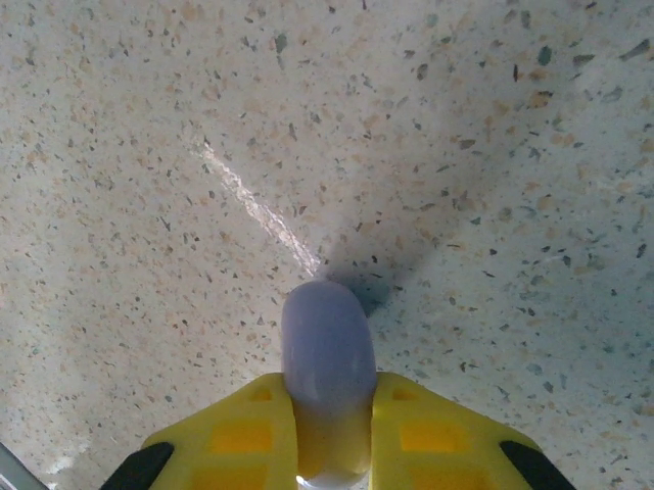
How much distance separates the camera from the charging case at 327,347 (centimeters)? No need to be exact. 8 centimeters
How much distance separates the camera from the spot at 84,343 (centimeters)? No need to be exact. 17 centimeters
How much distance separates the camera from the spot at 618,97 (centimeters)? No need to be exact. 8 centimeters
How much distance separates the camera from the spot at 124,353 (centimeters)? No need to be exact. 17 centimeters
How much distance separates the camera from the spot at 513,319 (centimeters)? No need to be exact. 10 centimeters
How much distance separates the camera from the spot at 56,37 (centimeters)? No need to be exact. 12 centimeters
